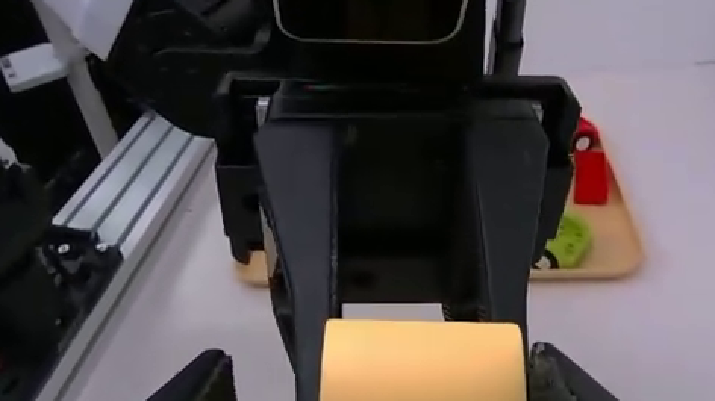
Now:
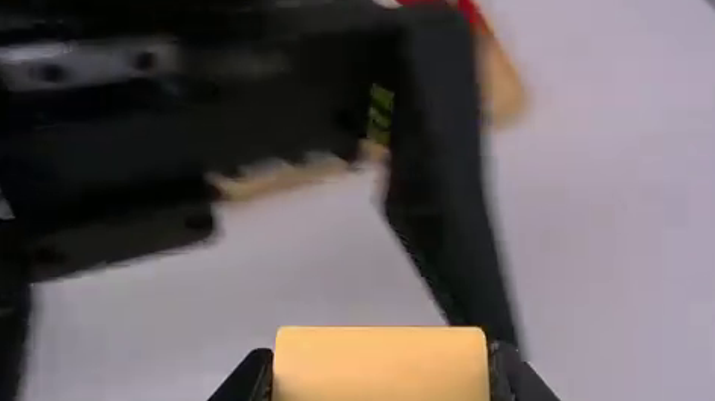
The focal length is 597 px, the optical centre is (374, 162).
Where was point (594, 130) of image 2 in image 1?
[711, 311]
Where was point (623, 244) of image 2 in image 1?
out of view
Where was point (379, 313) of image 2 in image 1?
out of view
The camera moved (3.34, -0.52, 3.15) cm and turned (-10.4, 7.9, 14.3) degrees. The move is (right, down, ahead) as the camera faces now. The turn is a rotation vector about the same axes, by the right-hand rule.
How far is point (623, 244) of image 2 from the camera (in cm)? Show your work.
Same point in image 1: out of view, so can't triangulate
Estimated depth ~ 40.4 cm
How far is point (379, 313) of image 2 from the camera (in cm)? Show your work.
Same point in image 1: out of view, so can't triangulate
Estimated depth ~ 41.2 cm
